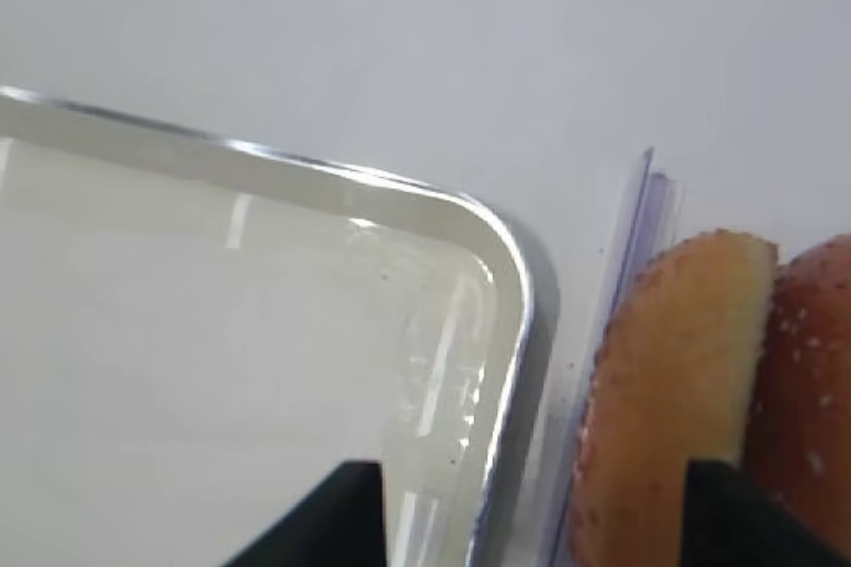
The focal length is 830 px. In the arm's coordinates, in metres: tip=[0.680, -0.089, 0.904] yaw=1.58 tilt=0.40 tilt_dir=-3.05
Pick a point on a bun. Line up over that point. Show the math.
Bun: at (683, 425)
Going straight down, the gripper lands at: (543, 437)
Offset right in the picture ≈ 0.025 m
Offset up in the picture ≈ 0.012 m
Picture right, in the arm's axes = (cos(yaw), sin(yaw)) = (cos(1.58), sin(1.58)) = (-0.009, 1.000)
Picture up, in the arm's axes = (-sin(yaw), cos(yaw)) = (-1.000, -0.009)
Move = offset right × picture right + offset up × picture up = 0.025 × (-0.009, 1.000) + 0.012 × (-1.000, -0.009) = (-0.012, 0.025) m
Target = tip + move = (0.680, -0.089) + (-0.012, 0.025) = (0.668, -0.064) m
Length of the move = √((-0.012)² + 0.025²) = 0.028 m
Lined up before moving (within 0.02 m)? 0.028 ≥ 0.02, so no
